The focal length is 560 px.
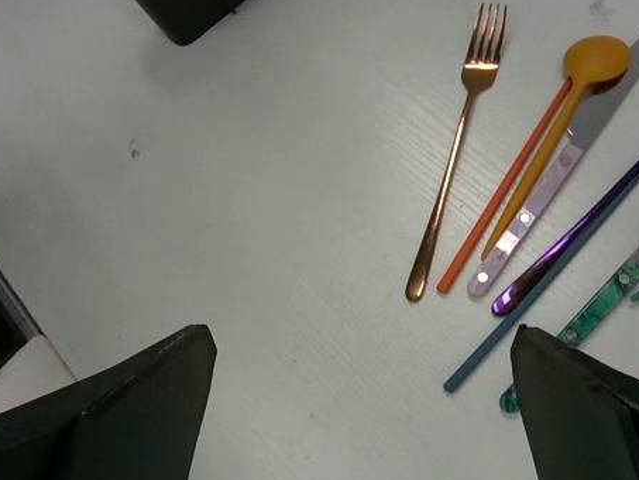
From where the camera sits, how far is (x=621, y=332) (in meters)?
0.304

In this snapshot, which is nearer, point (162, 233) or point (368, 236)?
point (368, 236)

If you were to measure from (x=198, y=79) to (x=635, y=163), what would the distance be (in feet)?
1.061

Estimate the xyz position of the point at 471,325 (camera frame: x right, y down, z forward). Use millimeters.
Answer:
(92, 52, 329)

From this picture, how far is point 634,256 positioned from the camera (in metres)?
0.313

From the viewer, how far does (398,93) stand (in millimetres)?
395

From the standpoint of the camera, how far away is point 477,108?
0.374 m

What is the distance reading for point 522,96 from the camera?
1.206ft

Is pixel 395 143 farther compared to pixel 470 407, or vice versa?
pixel 395 143

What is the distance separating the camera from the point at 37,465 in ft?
0.239

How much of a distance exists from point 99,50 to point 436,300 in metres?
0.360

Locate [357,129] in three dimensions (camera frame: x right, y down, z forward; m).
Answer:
(0.027, -0.078, 0.395)

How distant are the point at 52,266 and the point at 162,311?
0.104 metres

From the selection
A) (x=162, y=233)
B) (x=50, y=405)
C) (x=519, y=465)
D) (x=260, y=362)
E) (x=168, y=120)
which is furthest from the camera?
(x=168, y=120)

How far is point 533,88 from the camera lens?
0.367 meters

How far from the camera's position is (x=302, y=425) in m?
0.339

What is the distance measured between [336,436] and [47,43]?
426mm

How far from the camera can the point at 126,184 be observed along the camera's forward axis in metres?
0.437

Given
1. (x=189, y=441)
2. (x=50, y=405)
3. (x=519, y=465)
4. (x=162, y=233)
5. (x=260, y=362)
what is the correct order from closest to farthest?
(x=50, y=405) → (x=189, y=441) → (x=519, y=465) → (x=260, y=362) → (x=162, y=233)

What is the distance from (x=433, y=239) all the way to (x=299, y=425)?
14.3cm

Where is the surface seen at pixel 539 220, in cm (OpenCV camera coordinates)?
(13.7, -1.2, 33.8)

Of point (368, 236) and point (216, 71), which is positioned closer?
point (368, 236)

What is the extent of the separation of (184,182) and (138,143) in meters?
0.057
